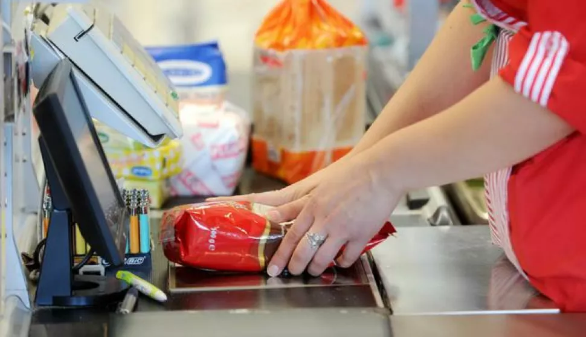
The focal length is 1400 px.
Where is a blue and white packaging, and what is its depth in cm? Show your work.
Location: (194, 71)
Edges: (148, 47), (225, 92)
Size in the image = sqrt((225 - 148)**2 + (92 - 47)**2) = 89 px
True size ~ 13.3 cm
Distance from the camera = focal length * true size / size in the image = 1400 * 13.3 / 89 = 209.2 cm
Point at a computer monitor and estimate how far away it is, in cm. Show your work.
Location: (77, 195)
Edges: (64, 60), (87, 304)
Size in the image = sqrt((87 - 64)**2 + (304 - 60)**2) = 245 px
True size ~ 24.5 cm
Distance from the camera = focal length * true size / size in the image = 1400 * 24.5 / 245 = 140.0 cm
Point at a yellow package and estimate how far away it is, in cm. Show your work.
Location: (146, 162)
Edges: (110, 164), (181, 160)
Size in the image = sqrt((181 - 110)**2 + (164 - 160)**2) = 71 px
True size ~ 9.8 cm
Distance from the camera = focal length * true size / size in the image = 1400 * 9.8 / 71 = 193.2 cm
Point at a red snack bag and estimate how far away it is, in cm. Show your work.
Location: (228, 236)
Edges: (159, 236), (393, 232)
Size in the image = sqrt((393 - 159)**2 + (236 - 232)**2) = 234 px
True size ~ 25.5 cm
Distance from the camera = focal length * true size / size in the image = 1400 * 25.5 / 234 = 152.6 cm
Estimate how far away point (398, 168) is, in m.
1.421
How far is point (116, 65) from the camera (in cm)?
152.3
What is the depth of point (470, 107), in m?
1.374
